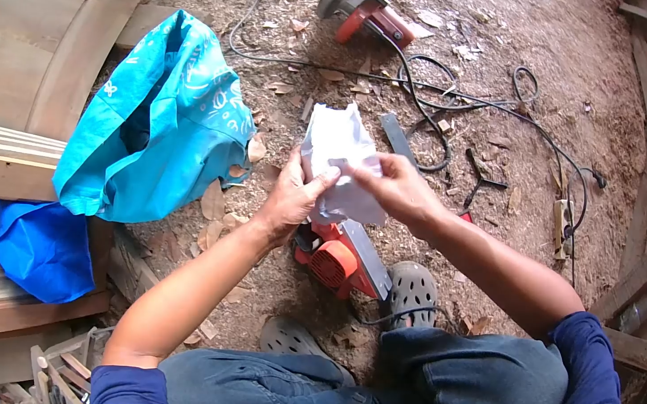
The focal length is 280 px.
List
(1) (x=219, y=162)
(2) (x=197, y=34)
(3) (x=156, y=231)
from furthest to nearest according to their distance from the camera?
1. (3) (x=156, y=231)
2. (1) (x=219, y=162)
3. (2) (x=197, y=34)

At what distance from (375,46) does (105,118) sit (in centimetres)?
67.1

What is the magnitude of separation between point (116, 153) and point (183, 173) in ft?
0.829

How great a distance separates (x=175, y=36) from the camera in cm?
48.1

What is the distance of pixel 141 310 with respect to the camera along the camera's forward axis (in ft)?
0.792

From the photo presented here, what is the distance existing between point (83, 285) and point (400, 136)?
0.828 metres

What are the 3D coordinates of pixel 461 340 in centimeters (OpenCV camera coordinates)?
(18.1, 17.2, 28.5)

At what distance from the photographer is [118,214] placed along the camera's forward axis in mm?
373

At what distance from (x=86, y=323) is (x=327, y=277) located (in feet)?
2.464

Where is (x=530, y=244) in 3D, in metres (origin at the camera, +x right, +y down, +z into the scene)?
(0.554, 0.099, 0.570)

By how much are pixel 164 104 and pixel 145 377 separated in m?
0.347

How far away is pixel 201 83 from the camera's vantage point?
1.432 feet

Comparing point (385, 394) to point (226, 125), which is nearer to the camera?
point (385, 394)

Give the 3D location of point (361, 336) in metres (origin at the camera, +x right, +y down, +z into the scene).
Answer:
(0.094, 0.310, 0.577)

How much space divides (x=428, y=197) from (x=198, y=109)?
0.447 metres

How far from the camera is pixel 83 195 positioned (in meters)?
0.347

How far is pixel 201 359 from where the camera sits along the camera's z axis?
0.253 m

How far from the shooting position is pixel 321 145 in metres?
0.370

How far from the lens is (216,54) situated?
475mm

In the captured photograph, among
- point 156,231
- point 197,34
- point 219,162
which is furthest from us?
point 156,231

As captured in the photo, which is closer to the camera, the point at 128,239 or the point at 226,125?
the point at 226,125

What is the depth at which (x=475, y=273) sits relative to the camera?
28.7 centimetres
